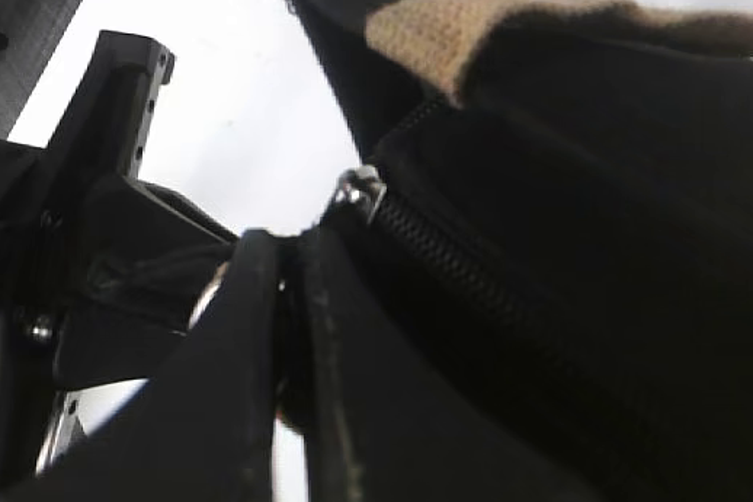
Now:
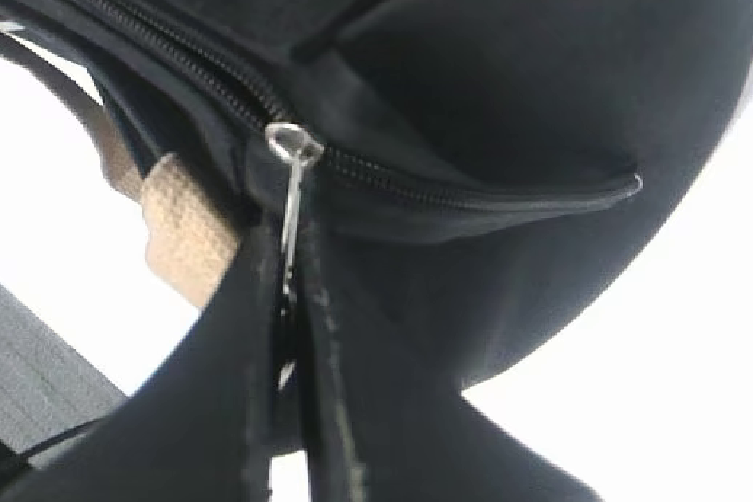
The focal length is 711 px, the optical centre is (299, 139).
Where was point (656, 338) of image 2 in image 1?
out of view
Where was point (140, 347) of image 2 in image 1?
out of view
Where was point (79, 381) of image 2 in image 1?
out of view
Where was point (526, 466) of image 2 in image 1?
on the gripper
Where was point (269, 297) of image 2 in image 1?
on the gripper
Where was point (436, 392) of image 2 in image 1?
on the gripper
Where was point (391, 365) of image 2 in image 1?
on the gripper
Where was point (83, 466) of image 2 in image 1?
on the gripper
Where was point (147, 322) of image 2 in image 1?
out of view
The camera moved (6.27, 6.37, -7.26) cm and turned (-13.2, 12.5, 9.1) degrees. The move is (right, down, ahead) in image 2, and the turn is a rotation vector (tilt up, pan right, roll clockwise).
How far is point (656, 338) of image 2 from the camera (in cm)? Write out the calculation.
Same point in image 1: out of view, so can't triangulate
Depth ≈ 26.2 cm
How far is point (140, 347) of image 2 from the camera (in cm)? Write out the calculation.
Same point in image 1: out of view, so can't triangulate
Depth ≈ 41.0 cm
